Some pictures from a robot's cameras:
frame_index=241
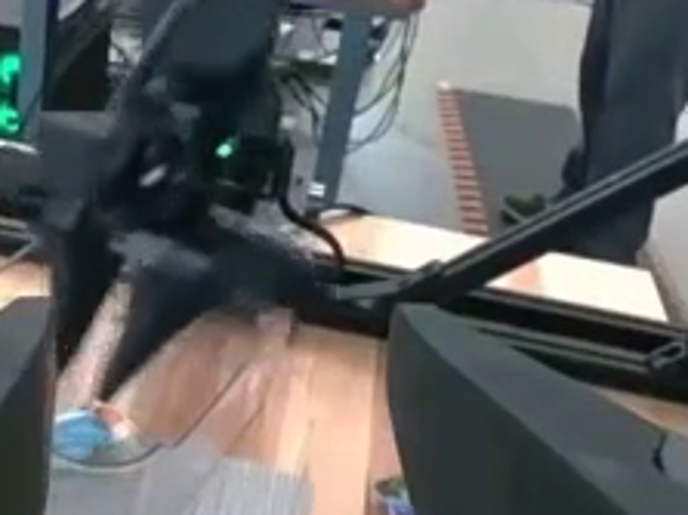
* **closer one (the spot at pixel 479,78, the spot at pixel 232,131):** The spot at pixel 232,131
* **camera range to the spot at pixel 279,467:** 63.0 centimeters
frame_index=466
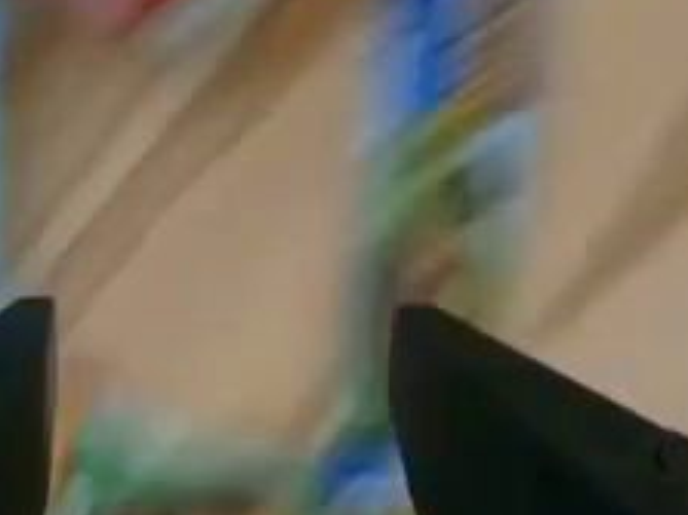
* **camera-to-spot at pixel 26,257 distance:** 20.6 centimeters
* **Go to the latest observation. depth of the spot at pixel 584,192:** 25.3 centimeters
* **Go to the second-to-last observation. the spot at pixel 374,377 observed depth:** 72.9 centimeters
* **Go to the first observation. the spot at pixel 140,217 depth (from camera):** 45.1 centimeters
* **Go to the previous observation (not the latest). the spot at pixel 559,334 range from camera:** 80.2 centimeters
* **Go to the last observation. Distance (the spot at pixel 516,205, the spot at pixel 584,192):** 1.8 centimeters
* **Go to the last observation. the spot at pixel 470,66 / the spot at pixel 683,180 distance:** 6.8 centimeters
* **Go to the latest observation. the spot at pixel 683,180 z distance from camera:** 26.3 centimeters
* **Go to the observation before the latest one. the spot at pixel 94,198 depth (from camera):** 44.6 centimeters
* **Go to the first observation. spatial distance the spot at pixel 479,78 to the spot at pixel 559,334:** 304.5 centimeters
